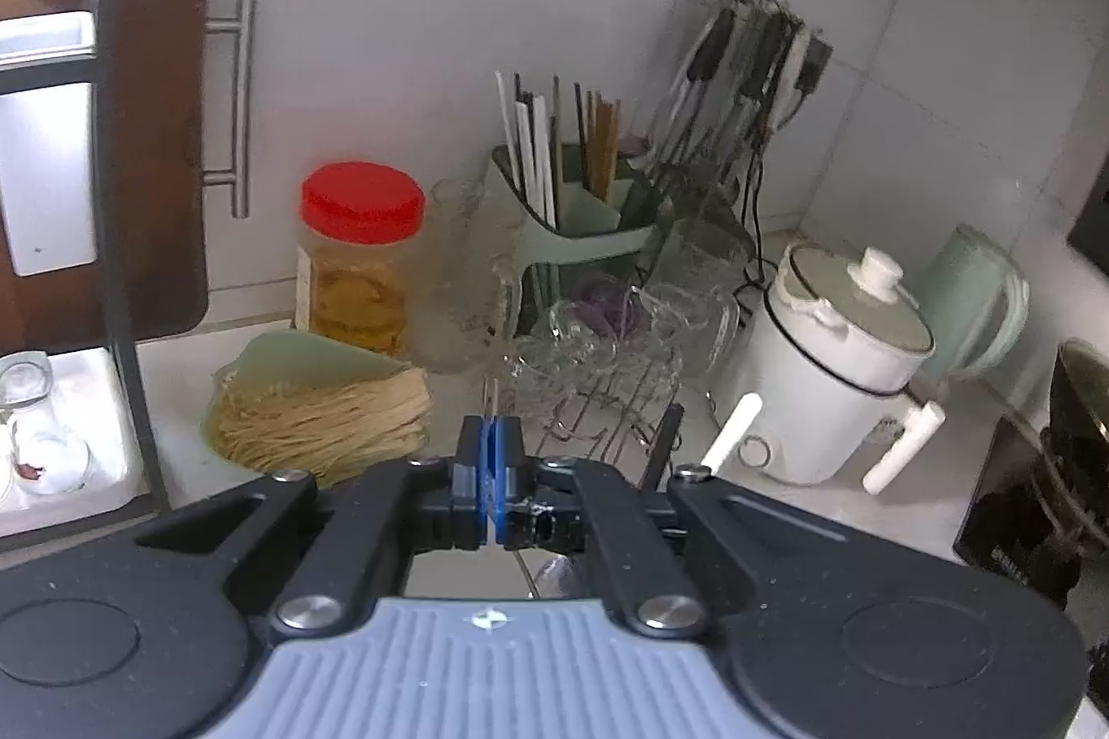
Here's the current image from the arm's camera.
(1) If you stood in front of the camera looking at it, would the jar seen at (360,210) be on your left?
1) no 2) yes
Solution: 1
(2) Does the jar come before or after the image centre in a right-to-left scan?
1) after 2) before
Solution: 1
